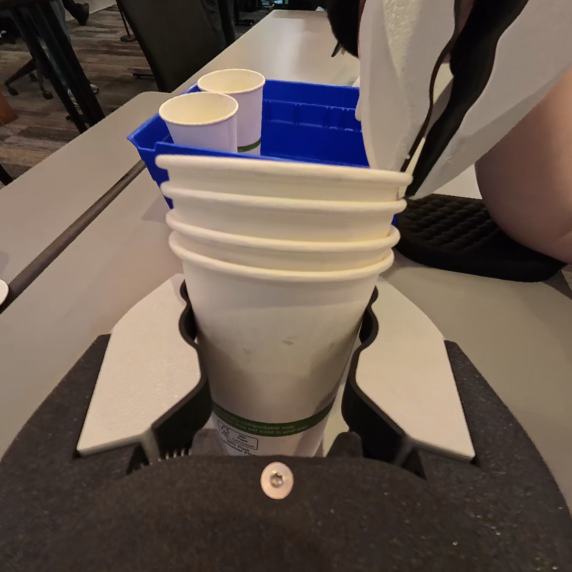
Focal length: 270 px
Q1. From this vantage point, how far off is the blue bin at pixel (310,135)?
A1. Maybe 42.3 cm.

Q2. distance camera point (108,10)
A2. 451.0 cm, roughly.

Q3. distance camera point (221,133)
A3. Roughly 30.4 cm from the viewpoint.

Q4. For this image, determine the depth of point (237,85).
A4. Around 39.0 cm.

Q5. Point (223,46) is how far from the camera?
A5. That's 247.7 cm.

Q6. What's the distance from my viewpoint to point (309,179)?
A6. Estimated at 6.6 cm.

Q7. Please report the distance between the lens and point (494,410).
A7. Roughly 6.7 cm from the viewpoint.

